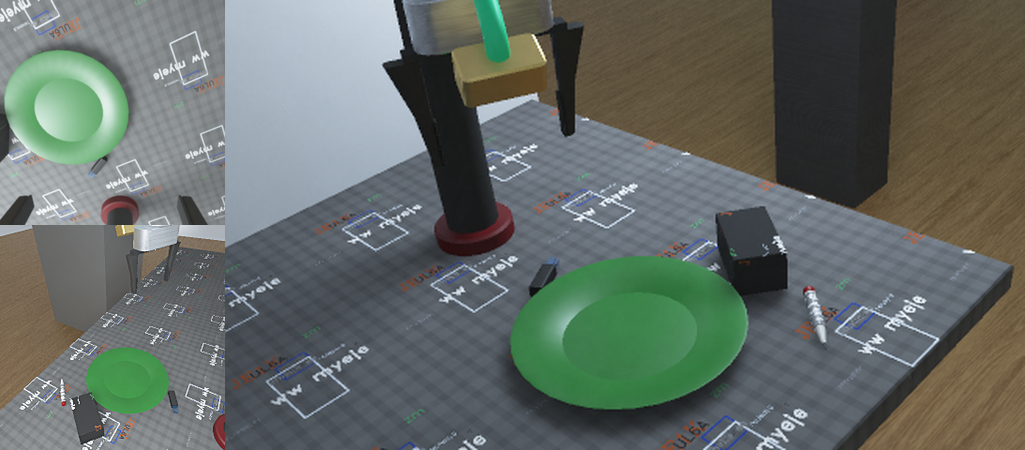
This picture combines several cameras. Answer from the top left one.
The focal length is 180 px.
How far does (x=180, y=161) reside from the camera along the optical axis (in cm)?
39.0

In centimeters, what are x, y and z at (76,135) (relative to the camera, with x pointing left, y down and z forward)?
(7.1, 4.6, 36.9)

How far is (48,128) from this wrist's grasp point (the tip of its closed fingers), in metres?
0.28

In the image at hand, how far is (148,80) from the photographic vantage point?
327 mm

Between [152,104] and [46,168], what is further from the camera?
[46,168]

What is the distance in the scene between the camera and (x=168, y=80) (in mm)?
326

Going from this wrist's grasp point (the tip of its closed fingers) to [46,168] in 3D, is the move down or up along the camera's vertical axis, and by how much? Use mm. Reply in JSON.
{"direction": "down", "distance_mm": 65}

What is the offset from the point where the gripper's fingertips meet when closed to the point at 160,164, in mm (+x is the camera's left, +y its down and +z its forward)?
(-108, 57, 278)

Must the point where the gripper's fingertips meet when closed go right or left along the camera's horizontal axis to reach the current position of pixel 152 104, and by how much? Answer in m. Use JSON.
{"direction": "right", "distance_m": 0.080}

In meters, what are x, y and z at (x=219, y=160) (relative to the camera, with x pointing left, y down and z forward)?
(-0.232, 0.105, 0.387)

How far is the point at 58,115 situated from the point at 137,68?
0.563ft

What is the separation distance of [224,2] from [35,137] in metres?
0.40

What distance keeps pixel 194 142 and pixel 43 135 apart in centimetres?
30.5

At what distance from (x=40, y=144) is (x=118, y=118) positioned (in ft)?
0.54

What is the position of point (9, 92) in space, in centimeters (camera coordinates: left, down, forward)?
(17.8, -3.5, 32.8)

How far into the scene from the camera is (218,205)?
1.428ft

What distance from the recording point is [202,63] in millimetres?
312

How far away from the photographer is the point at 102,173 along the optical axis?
1.336 ft

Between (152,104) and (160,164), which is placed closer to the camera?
(152,104)

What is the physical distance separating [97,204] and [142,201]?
10.9 cm

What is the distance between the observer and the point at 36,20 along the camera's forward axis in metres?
0.30

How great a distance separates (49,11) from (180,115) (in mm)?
289

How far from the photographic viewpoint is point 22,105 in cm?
34.1

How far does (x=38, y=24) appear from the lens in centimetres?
29.9

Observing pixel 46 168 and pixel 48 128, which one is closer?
pixel 48 128
